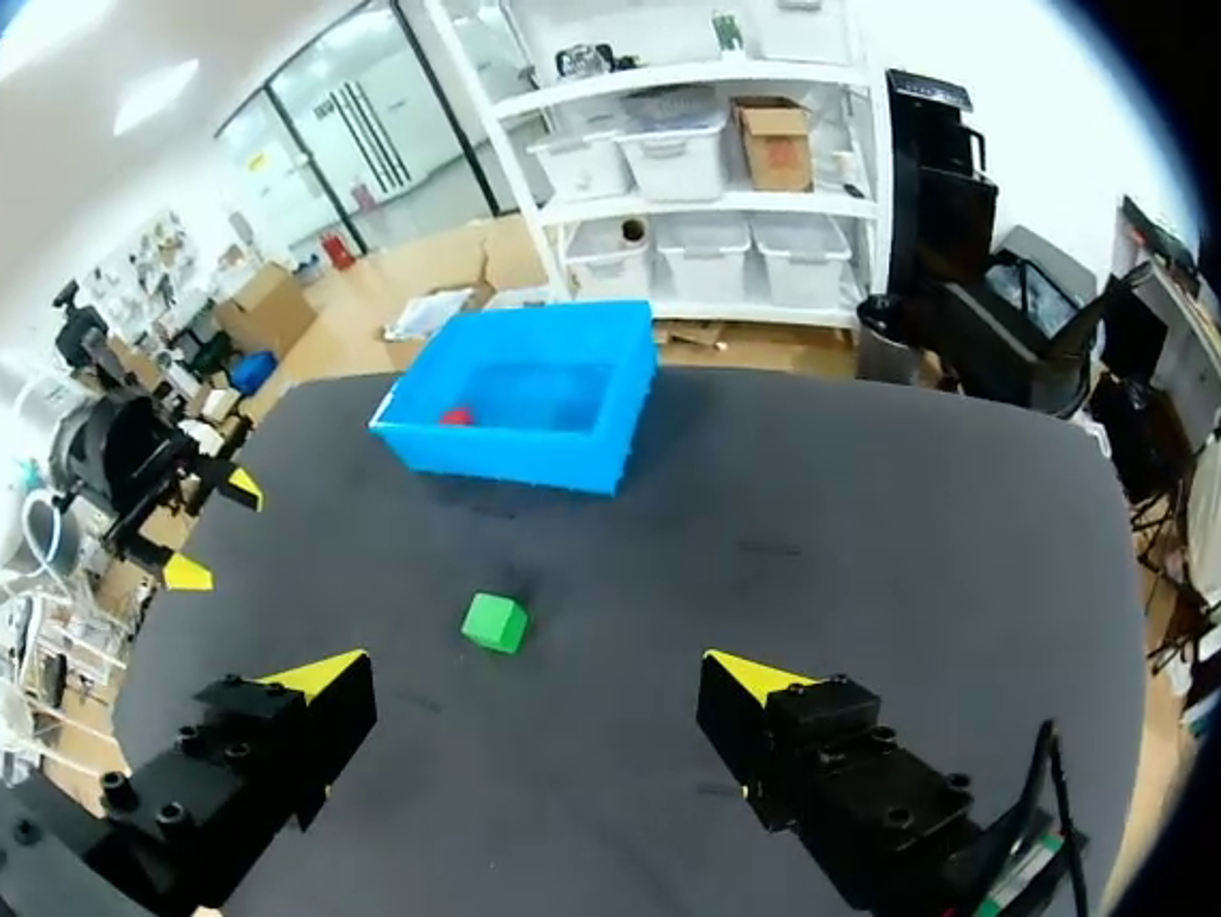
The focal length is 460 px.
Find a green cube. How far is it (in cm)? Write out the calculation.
Position in the image: (498, 622)
Edges: (467, 615), (523, 631)
Apparent size = √((523 − 467)² + (631 − 615)²) = 58 px
Physical size ≈ 3.8 cm
Distance = focal length × physical size ÷ apparent size = 460 × 3.8 ÷ 58 = 30.1 cm
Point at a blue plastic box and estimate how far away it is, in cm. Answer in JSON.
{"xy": [549, 384], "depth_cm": 44.2}
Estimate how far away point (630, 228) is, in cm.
118.8
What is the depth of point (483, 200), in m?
2.93
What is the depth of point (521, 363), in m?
0.47
